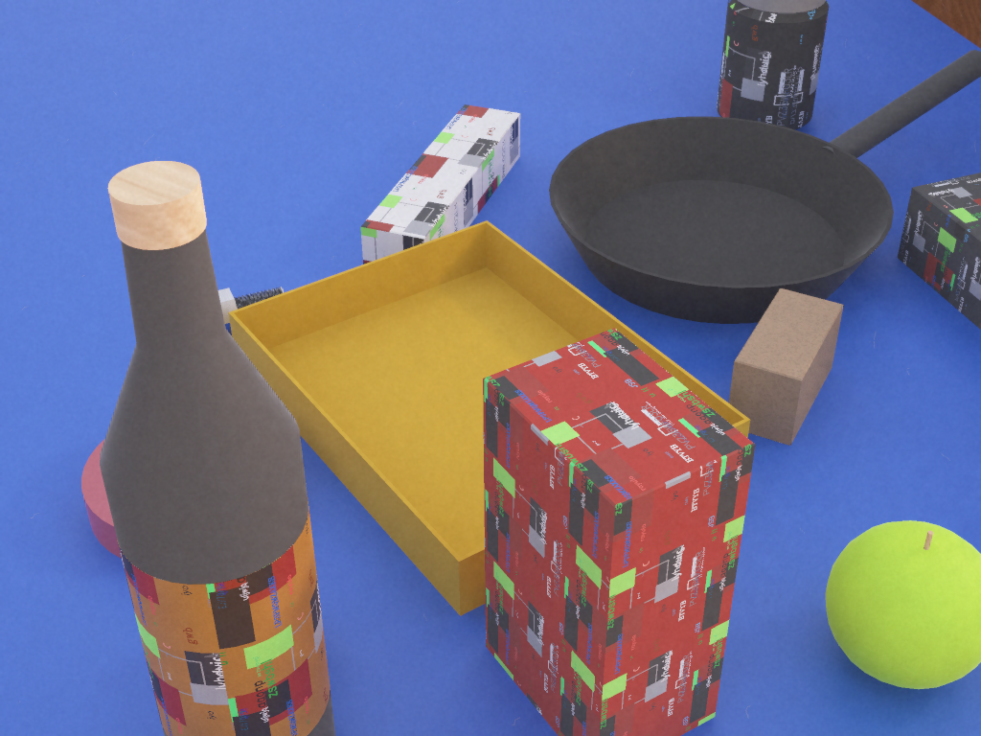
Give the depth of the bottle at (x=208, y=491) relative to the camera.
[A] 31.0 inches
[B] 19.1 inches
[B]
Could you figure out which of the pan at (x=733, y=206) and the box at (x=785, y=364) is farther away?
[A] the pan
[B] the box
[A]
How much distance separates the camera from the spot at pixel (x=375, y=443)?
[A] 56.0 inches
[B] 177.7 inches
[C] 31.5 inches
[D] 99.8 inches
[C]
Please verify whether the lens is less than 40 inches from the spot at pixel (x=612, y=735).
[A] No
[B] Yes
[B]
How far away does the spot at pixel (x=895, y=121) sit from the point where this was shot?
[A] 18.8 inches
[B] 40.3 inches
[B]
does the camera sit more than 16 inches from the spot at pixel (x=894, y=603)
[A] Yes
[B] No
[A]
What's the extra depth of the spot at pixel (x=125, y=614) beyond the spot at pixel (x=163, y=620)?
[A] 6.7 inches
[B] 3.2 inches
[A]
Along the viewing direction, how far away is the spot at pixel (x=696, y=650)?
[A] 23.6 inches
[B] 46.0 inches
[A]
